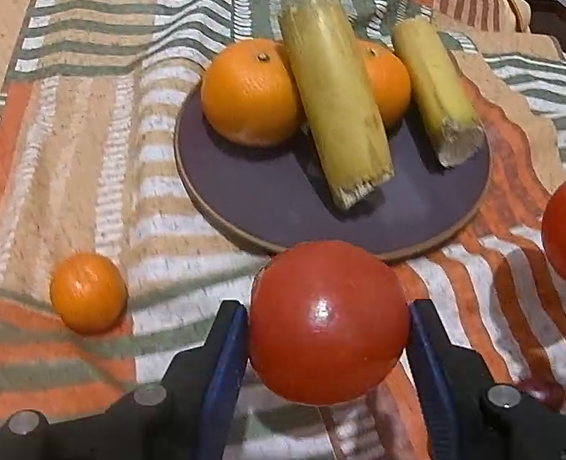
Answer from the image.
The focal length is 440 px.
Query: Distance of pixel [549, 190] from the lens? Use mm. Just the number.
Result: 258
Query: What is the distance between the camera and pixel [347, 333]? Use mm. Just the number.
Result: 100
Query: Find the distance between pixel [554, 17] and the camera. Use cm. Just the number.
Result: 175.8
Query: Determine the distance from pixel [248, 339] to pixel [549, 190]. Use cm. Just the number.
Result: 24.4
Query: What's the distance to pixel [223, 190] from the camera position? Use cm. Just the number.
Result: 23.5
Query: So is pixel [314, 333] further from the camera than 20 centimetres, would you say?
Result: No
